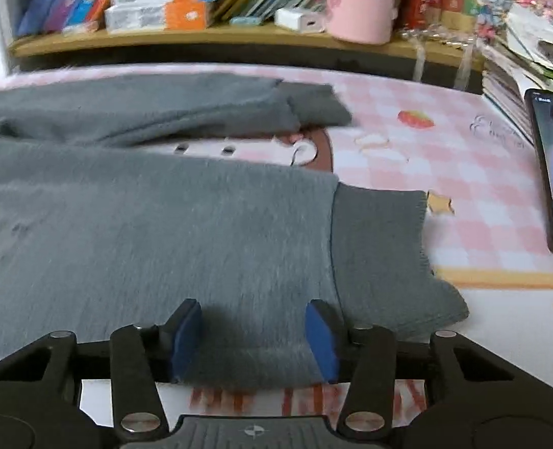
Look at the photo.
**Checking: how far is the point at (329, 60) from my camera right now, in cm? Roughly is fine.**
Approximately 47 cm

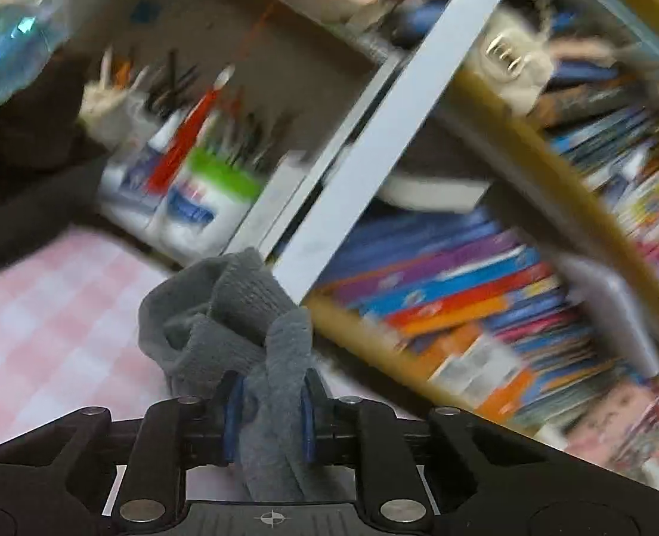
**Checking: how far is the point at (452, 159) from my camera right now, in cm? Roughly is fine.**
Approximately 56 cm

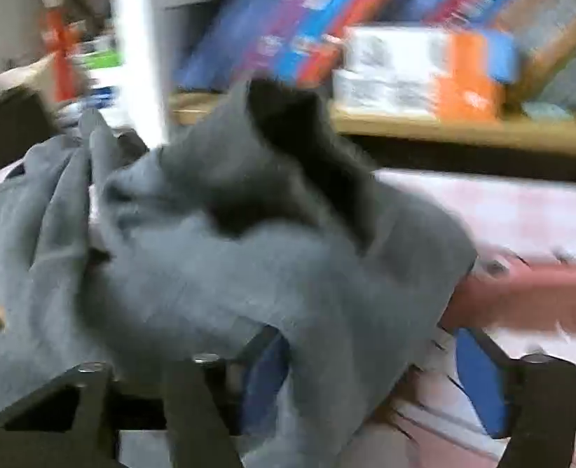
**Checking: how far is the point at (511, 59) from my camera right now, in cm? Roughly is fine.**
Approximately 40 cm

